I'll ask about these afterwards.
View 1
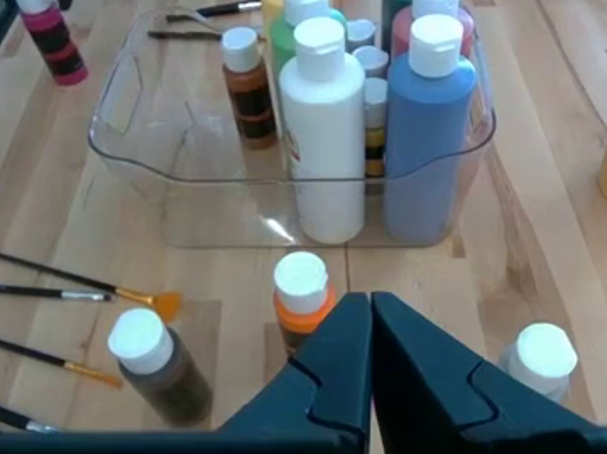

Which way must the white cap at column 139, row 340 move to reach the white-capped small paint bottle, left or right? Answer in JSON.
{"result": "right"}
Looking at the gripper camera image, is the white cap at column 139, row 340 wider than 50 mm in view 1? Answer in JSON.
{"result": false}
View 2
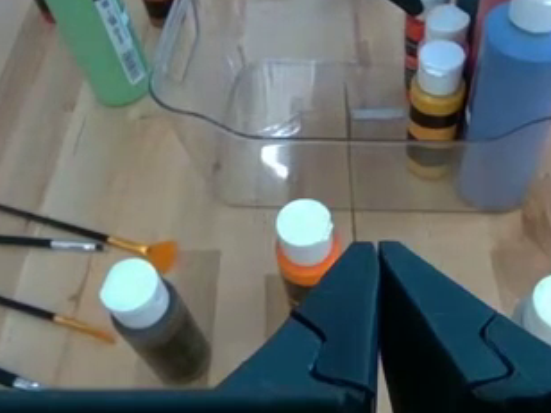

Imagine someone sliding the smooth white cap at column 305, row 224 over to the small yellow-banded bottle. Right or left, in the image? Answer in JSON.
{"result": "right"}
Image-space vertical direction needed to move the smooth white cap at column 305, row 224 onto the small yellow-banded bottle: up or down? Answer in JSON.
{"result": "up"}
